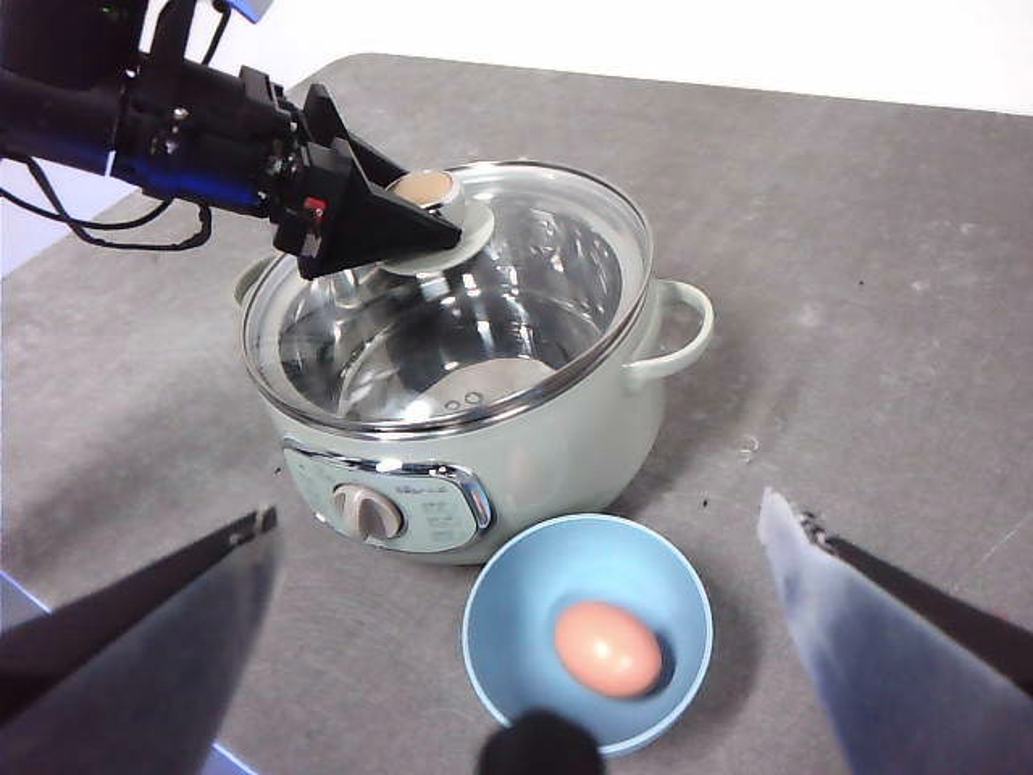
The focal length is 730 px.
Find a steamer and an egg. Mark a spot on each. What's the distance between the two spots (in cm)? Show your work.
Steamer: pixel (564, 435), depth ≈ 36.8 cm
Egg: pixel (609, 646), depth ≈ 35.9 cm
Gap in the image plane ≈ 10.6 cm
Depth gap = 36.8 − 35.9 = 0.9 cm
Distance = √(gap in the image plane² + depth gap²) = √(10.6² + 0.9²) = 10.6 cm
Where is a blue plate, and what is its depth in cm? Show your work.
Location: (493, 646)
Edges: (471, 592), (708, 666)
Apparent size = √((708 − 471)² + (666 − 592)²) = 248 px
True size ≈ 12.2 cm
Depth = focal length × true size / apparent size = 730 × 12.2 / 248 = 35.9 cm
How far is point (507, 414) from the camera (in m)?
0.345
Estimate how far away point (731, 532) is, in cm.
43.7
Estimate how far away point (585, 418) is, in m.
0.370
